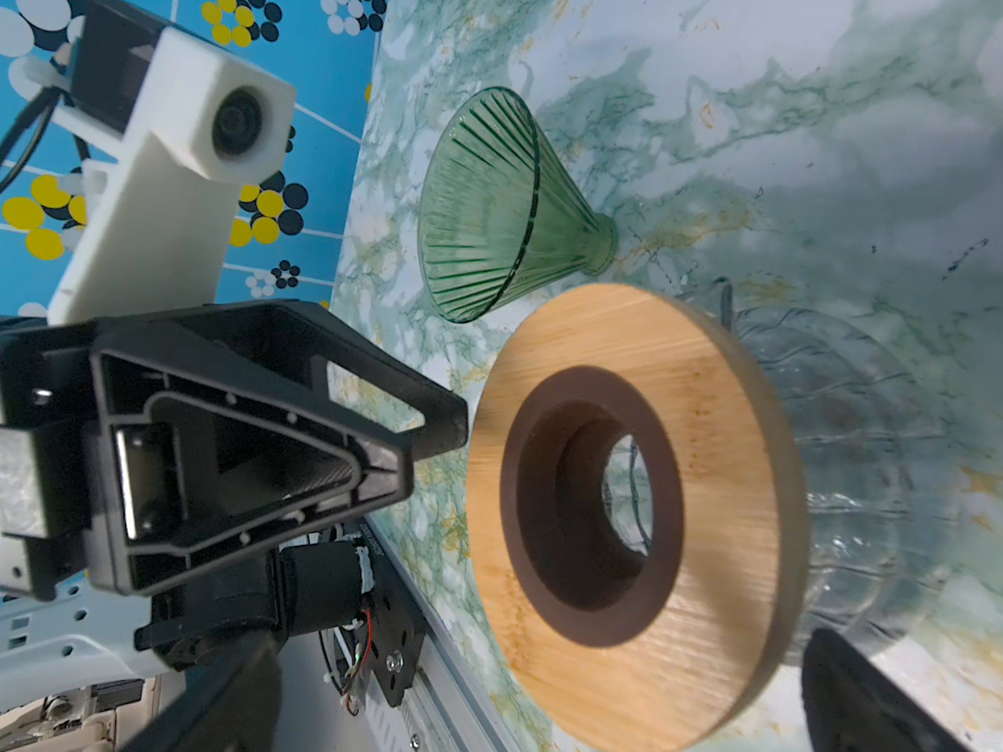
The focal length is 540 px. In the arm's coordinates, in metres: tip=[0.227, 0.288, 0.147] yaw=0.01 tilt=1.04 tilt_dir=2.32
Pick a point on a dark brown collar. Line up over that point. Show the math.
Dark brown collar: pixel (524, 467)
Going straight down, the gripper lands at: (636, 630)
Offset right in the picture ≈ -0.038 m
Offset up in the picture ≈ 0.032 m
Picture right, in the arm's axes = (cos(yaw), sin(yaw)) = (cos(0.01), sin(0.01)) = (1.000, 0.010)
Picture up, in the arm's axes = (-sin(yaw), cos(yaw)) = (-0.010, 1.000)
Move = offset right × picture right + offset up × picture up = -0.038 × (1.000, 0.010) + 0.032 × (-0.010, 1.000) = (-0.038, 0.032) m
New position = tip + move = (0.227, 0.288) + (-0.038, 0.032) = (0.189, 0.320) m
Length of the move = √((-0.038)² + 0.032²) = 0.050 m
Lined up to begin with (within 0.02 m)? 0.050 ≥ 0.02, so no
